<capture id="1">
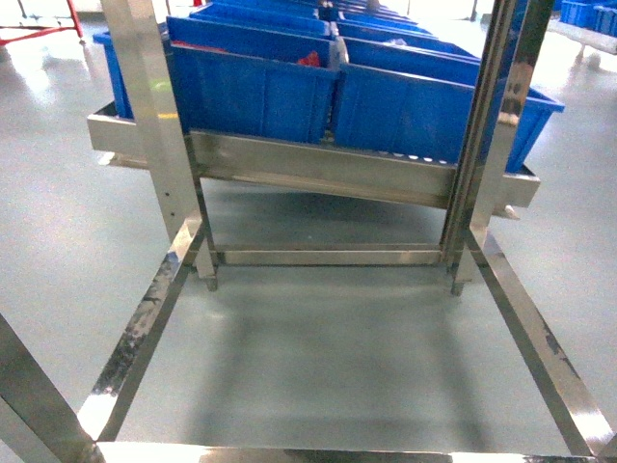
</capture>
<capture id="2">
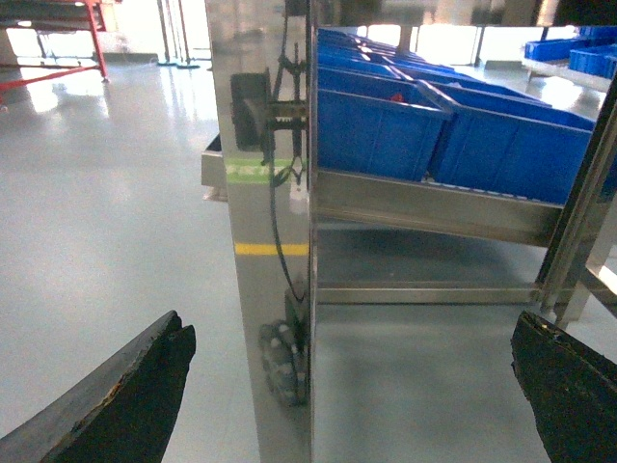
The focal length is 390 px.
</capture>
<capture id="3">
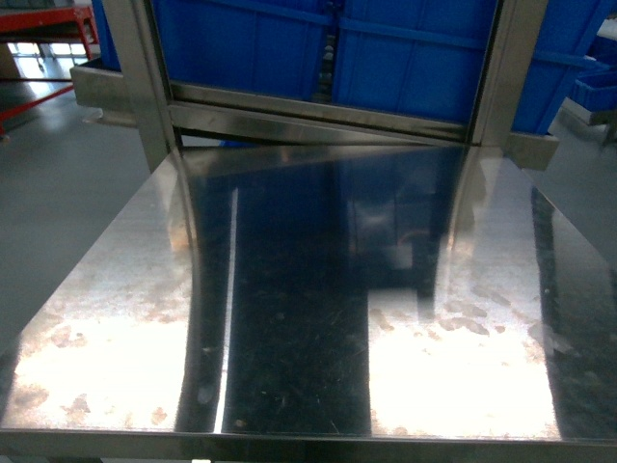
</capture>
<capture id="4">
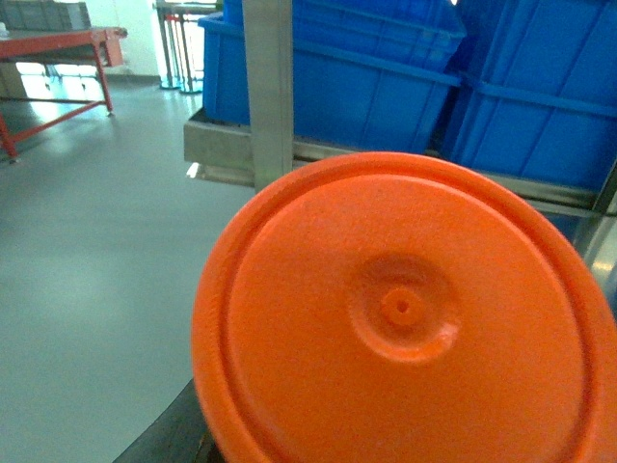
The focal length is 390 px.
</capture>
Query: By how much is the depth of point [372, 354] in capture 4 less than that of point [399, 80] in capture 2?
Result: 101.1cm
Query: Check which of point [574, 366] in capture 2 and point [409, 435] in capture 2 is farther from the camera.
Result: Point [409, 435] in capture 2
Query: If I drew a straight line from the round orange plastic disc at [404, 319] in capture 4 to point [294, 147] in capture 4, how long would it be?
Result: 64.8cm
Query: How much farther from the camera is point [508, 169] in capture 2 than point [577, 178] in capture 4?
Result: 12.5cm
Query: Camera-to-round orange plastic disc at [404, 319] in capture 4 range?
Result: 6.9cm
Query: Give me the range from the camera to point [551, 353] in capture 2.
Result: 8.5cm
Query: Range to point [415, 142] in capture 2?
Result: 82.4cm
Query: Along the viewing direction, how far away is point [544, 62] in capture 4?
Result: 63.5cm
